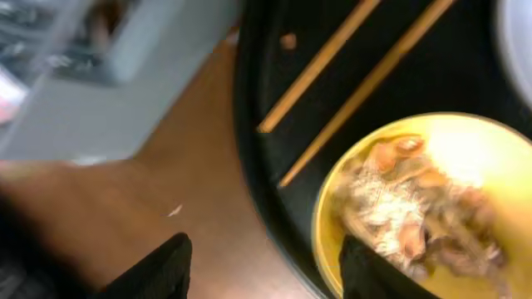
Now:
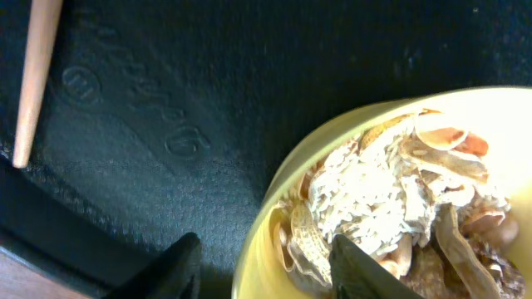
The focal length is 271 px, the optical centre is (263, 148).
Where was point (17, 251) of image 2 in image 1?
[269, 229]
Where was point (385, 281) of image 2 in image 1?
on the gripper
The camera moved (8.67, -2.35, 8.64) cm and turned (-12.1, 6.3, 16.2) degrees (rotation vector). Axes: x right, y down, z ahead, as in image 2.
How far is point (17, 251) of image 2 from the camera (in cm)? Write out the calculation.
Same point in image 1: (269, 229)
Lens distortion: small
Corrected for the turn = (269, 229) rotated by (12.1, -6.3, -16.2) degrees = (253, 170)
Parallax in x = 253 − 17 = 236 px
Pixels from centre = 253 − 263 = -10 px
Depth = (focal length × move right − pixels from centre × move ahead) / parallax = (271 × 8.67 − (-10) × 8.64) / 236 = (2349.57 − (-86.4)) / 236 = 2435.97 / 236 = 10.3 cm
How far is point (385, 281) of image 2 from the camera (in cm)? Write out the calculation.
Same point in image 1: it moves with the camera, so can't triangulate
Estimated depth ≈ 6.1 cm
